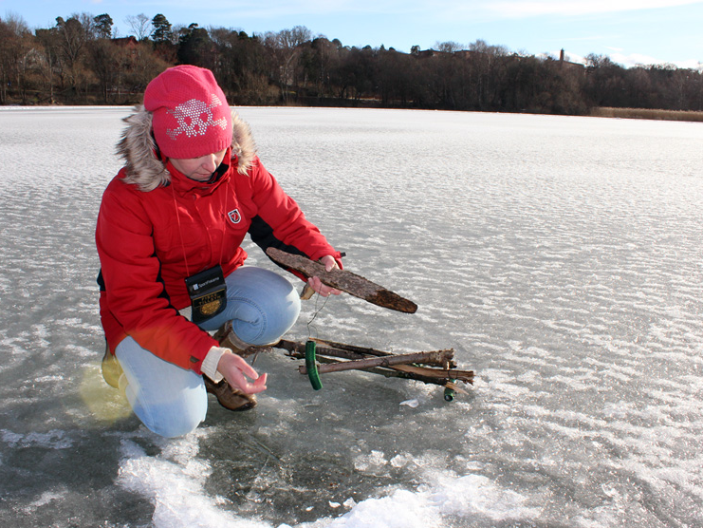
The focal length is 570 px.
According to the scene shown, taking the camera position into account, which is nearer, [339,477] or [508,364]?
[339,477]

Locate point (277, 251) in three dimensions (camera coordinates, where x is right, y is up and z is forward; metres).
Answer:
(-0.30, 0.05, 2.32)

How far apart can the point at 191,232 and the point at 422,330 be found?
4.44 feet

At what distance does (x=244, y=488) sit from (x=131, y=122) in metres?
1.25

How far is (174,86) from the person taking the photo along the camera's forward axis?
1.86 meters

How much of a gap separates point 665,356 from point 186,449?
217cm

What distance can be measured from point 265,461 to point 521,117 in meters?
36.5

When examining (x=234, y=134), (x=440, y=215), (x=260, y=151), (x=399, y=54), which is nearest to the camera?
(x=234, y=134)

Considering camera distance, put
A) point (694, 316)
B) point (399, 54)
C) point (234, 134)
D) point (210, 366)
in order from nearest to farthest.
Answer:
point (210, 366) → point (234, 134) → point (694, 316) → point (399, 54)

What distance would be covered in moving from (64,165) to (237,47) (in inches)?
2532

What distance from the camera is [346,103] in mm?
66372

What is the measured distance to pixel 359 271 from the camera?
3.88 m

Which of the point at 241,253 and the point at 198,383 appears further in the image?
the point at 241,253

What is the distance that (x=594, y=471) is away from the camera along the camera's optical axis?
183 cm

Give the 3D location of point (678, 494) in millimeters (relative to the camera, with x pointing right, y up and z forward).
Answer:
(986, -693, 1733)

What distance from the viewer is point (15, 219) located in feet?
16.9

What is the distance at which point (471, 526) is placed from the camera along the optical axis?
1586 mm

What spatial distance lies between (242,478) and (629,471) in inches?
48.3

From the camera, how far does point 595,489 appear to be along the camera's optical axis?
1.74 meters

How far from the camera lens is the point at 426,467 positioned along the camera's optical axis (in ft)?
6.06

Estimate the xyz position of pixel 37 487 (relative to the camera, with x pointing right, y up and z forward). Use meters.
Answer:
(-0.95, -0.68, 1.72)

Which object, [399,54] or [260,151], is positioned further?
[399,54]

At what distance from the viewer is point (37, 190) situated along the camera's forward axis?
6.76 m
